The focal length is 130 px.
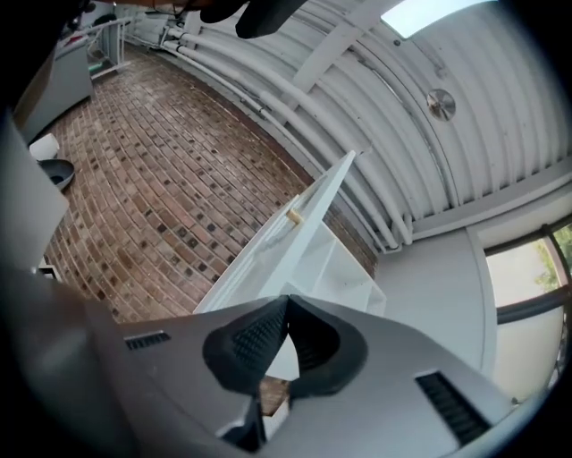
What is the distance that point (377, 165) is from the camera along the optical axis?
1.118 m

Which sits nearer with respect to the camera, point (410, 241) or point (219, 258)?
point (219, 258)

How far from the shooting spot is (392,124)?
2.636ft

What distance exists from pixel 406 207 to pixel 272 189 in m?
1.455

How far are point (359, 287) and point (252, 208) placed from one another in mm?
843

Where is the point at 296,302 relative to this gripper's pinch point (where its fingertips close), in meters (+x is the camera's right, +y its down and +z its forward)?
(0.012, 0.002, -0.013)

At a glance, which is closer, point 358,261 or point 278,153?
point 278,153

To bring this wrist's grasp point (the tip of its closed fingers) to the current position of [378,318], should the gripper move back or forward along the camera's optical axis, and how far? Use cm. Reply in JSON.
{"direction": "back", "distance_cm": 4.5}

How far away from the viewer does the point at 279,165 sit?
1025 mm

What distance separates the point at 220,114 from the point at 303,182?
3.095 feet

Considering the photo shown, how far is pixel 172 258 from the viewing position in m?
0.507

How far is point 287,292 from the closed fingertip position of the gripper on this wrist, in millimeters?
369

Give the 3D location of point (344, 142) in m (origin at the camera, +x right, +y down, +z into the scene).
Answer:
(0.396, -0.614, 0.825)

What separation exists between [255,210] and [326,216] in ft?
2.081

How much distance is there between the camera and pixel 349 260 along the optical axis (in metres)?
0.711

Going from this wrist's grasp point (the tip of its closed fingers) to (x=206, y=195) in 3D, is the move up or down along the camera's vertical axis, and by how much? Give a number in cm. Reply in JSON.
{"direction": "up", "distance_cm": 23.8}

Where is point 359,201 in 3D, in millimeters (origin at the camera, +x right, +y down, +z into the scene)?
(608, -232, 1068)

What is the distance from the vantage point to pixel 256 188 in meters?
0.858

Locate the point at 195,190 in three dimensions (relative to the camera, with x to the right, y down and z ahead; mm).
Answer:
(-517, -214, 641)

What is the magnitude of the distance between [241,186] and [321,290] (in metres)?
0.832

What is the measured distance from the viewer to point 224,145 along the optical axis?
0.808 meters

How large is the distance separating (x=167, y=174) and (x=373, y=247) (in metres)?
1.993

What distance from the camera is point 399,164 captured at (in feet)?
3.232

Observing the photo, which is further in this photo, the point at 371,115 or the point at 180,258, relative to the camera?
the point at 371,115

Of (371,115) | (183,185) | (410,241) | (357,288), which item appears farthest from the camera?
(410,241)

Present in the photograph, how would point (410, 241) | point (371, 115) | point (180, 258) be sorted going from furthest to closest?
point (410, 241) > point (371, 115) > point (180, 258)

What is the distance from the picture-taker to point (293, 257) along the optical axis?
5.72 inches
